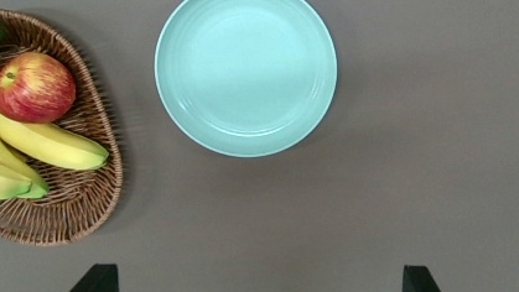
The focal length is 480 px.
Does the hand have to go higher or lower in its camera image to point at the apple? Direction: up.
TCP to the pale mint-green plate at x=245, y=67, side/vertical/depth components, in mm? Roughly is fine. Shift 43 mm to the left, 59 mm up and 382 mm forward.
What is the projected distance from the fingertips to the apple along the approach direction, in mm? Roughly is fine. 314 mm more.
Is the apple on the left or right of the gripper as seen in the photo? Hmm, left.
